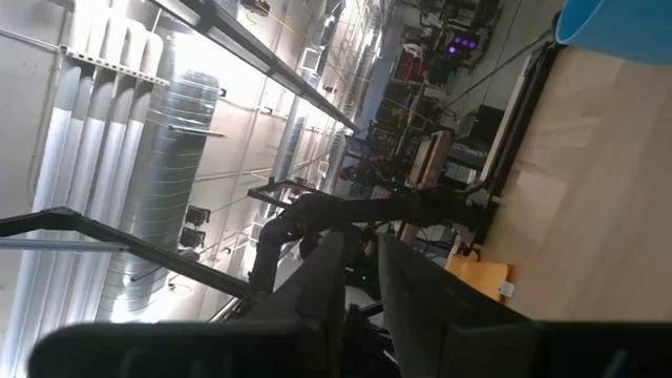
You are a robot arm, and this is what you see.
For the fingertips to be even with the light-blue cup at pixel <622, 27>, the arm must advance 18.7 centimeters.
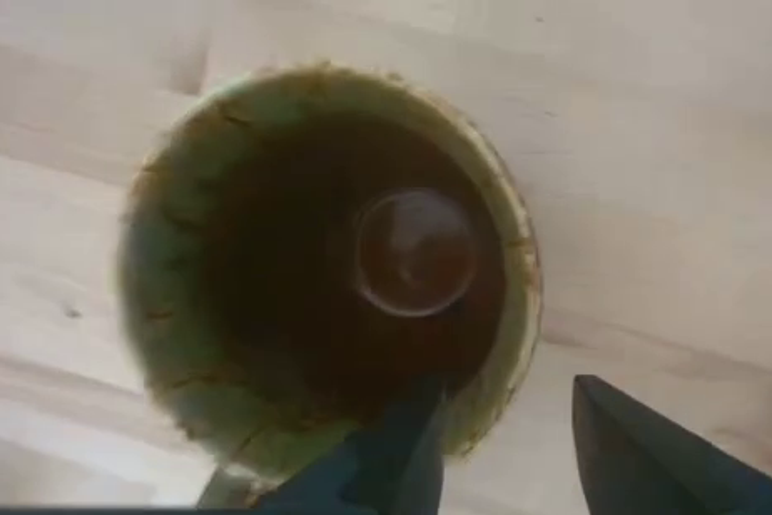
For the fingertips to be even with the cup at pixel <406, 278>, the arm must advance 12.0 centimeters.
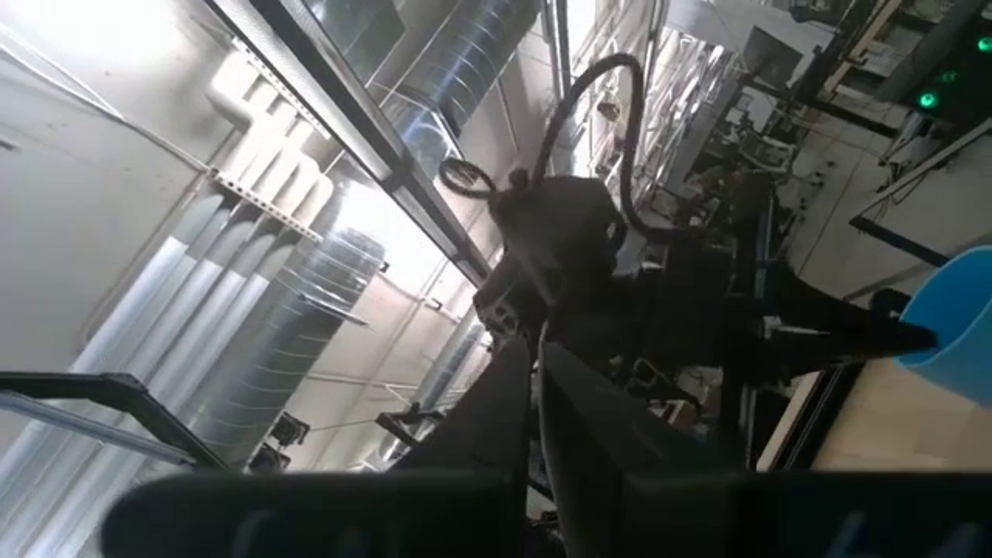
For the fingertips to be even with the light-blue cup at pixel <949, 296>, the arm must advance 20.7 centimeters.
